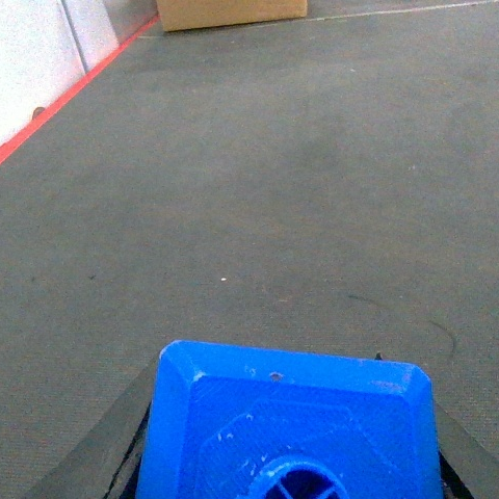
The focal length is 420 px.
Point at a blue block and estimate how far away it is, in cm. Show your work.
Pixel: (291, 416)
Edges: (150, 419), (435, 419)
Size in the image = 435 - 150 = 285 px
Real size ≈ 4.7 cm
Depth = focal length * real size / size in the image = 420 * 4.7 / 285 = 6.9 cm
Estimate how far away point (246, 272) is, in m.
0.421
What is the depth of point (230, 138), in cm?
67.1
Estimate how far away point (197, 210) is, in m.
0.521
